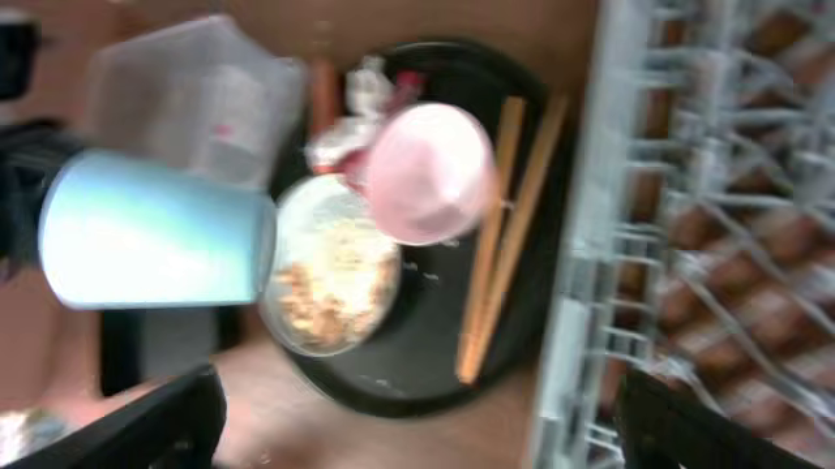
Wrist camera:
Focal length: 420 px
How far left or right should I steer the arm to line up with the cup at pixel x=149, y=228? 5.3 inches left.
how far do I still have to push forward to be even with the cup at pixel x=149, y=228 4.8 inches along the approach axis.
